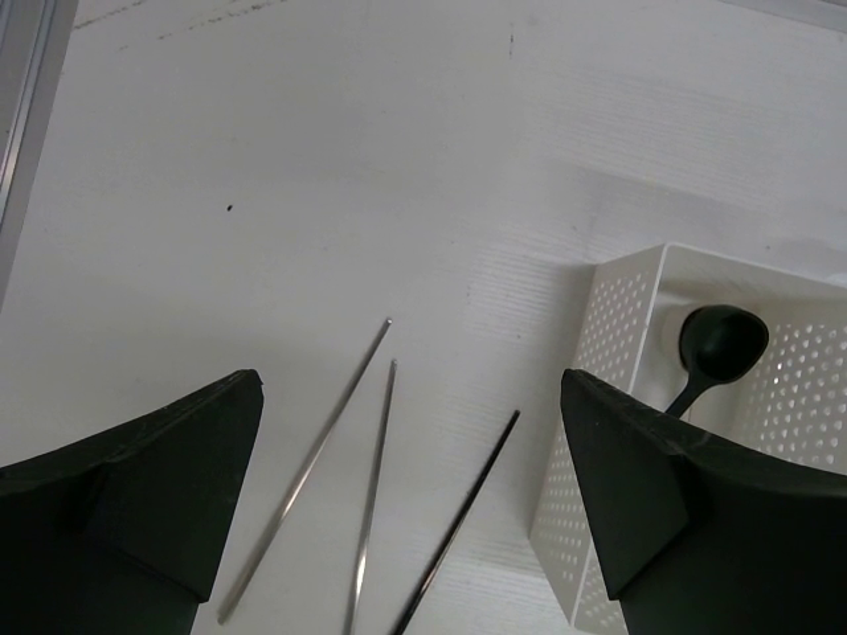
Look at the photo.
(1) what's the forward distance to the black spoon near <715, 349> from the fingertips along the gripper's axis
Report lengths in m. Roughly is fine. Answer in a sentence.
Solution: Along the tool axis, the black spoon near <715, 349> sits beyond the tool tip by 0.10 metres.
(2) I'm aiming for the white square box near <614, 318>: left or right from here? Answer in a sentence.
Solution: The lateral correction needed for the white square box near <614, 318> is to the right.
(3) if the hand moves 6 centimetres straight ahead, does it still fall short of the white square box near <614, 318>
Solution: yep
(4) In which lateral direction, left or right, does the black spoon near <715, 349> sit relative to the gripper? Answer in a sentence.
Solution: In this image, the black spoon near <715, 349> sits on the gripper's right.
